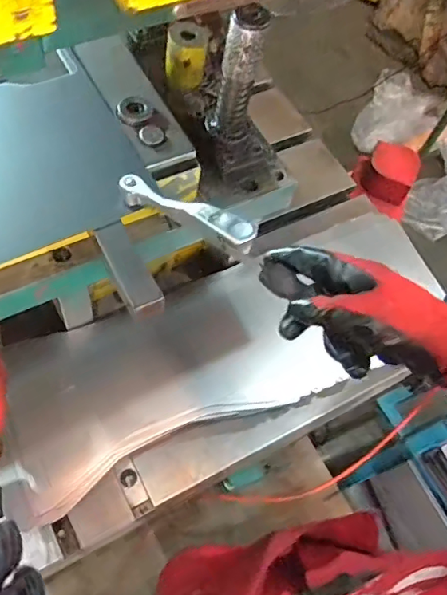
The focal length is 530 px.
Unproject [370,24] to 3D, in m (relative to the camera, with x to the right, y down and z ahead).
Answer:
(0.698, -1.305, 2.586)

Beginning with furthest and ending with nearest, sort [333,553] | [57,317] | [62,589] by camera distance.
[62,589] → [57,317] → [333,553]

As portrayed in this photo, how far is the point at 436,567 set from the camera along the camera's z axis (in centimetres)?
33.6

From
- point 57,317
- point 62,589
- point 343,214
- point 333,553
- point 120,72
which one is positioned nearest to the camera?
point 333,553

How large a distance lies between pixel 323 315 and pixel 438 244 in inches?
84.92

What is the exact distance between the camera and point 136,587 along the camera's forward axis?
1188 millimetres

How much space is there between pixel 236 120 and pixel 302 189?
1.142 feet

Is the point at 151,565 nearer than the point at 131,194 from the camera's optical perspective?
No

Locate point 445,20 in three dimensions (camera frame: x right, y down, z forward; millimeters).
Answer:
(974, -1223, 2413)

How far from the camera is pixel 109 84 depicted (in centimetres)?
56.8

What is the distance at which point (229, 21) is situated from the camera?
50.9 centimetres

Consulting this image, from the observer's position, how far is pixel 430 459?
109.1 cm

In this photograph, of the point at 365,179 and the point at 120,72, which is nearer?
the point at 120,72

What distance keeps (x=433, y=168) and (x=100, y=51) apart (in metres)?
1.982

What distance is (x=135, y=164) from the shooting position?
54.6 cm

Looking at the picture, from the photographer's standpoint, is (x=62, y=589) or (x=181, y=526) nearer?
(x=62, y=589)

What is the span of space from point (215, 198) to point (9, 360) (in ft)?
1.040

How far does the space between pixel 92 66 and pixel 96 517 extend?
1.786ft

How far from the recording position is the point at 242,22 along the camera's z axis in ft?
1.639

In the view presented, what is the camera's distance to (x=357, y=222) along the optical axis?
82.2 centimetres

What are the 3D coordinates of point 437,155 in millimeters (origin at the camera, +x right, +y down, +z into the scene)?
(872, -582, 2244)

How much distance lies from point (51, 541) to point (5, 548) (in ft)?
1.193

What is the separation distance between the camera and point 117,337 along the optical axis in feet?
2.317
